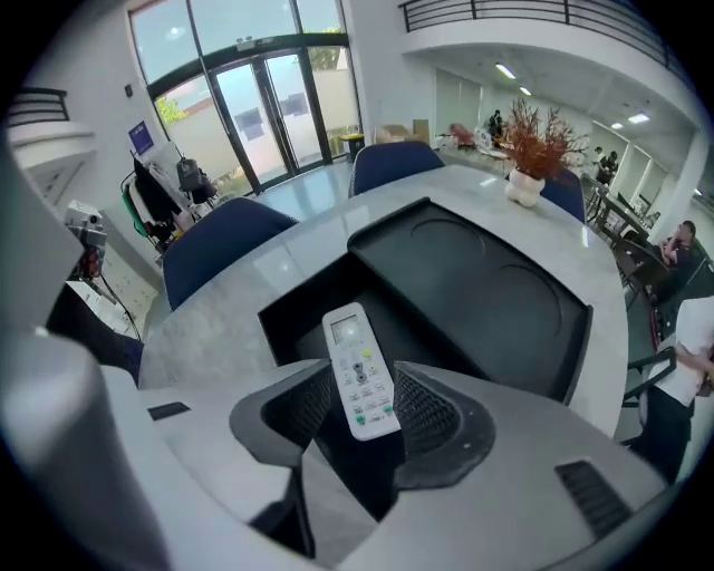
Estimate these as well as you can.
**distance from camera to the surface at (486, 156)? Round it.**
152 cm

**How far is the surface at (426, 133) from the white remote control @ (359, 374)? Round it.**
515 cm

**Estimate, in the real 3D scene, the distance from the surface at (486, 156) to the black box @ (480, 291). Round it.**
258 cm

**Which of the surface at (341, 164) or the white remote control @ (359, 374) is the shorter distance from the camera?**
The white remote control @ (359, 374)

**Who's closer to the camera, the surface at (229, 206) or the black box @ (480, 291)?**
The black box @ (480, 291)

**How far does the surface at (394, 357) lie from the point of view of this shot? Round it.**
16 cm

